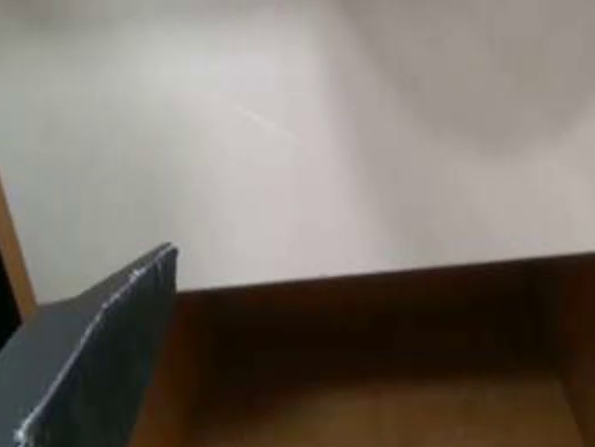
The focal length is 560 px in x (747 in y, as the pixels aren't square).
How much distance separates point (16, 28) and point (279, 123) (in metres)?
0.12

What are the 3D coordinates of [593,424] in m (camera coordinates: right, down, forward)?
(0.245, 0.124, 0.436)

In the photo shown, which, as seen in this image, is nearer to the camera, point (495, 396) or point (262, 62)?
point (262, 62)

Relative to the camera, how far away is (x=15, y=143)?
295 millimetres

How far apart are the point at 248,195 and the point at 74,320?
7.49 inches

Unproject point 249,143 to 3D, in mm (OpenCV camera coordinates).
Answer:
(-22, -29, 279)

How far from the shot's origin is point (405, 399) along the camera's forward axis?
527 millimetres

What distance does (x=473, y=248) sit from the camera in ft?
0.93

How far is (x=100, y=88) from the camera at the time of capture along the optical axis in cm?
27.9

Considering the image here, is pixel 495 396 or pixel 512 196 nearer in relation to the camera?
pixel 512 196

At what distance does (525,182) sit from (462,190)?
0.03m

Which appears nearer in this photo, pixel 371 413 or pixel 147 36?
pixel 147 36

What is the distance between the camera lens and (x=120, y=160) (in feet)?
0.95

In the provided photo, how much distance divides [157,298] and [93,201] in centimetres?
19.7

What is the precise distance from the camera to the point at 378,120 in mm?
267

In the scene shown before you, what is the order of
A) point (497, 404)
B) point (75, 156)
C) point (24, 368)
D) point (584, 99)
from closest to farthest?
point (24, 368), point (584, 99), point (75, 156), point (497, 404)

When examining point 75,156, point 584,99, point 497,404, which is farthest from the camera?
point 497,404

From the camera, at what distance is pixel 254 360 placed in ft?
1.99

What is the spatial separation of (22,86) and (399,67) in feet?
0.59

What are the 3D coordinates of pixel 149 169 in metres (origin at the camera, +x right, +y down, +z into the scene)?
(-0.073, -0.020, 0.290)

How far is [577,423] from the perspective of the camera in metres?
0.47

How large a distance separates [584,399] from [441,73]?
12.45 inches

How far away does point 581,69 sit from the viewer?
24.7 cm
